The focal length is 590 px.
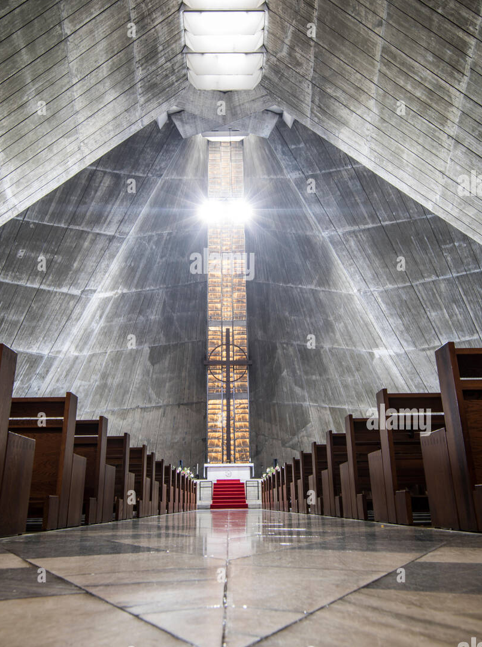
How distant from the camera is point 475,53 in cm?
570

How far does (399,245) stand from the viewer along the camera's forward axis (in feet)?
35.2

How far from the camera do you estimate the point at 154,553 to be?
2103 mm

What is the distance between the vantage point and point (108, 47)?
704cm

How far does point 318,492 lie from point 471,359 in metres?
4.16

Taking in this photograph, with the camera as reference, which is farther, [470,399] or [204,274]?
[204,274]

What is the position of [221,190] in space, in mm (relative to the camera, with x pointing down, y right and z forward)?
(-3985, -577, 17617)

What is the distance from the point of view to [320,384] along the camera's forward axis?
16200 mm

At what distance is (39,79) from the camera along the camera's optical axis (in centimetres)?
646

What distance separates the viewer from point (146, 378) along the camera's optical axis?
16592mm

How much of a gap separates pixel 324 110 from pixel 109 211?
16.6 feet

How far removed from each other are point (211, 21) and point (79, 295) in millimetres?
5790

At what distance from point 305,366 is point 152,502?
912 cm

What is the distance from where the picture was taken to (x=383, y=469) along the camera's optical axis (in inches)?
175

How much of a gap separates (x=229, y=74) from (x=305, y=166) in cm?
292

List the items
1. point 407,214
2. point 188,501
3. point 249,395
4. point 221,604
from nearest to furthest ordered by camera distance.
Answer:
1. point 221,604
2. point 407,214
3. point 188,501
4. point 249,395

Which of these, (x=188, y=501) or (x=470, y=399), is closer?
(x=470, y=399)

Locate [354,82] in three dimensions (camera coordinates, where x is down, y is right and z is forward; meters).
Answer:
(-3.01, 1.41, 7.30)

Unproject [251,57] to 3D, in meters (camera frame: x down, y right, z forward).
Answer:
(-4.48, 0.18, 9.80)

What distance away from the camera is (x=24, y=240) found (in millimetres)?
10336

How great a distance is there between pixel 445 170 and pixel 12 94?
510 centimetres

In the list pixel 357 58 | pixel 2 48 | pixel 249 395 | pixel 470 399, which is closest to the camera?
pixel 470 399

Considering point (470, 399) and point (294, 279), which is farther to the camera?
point (294, 279)
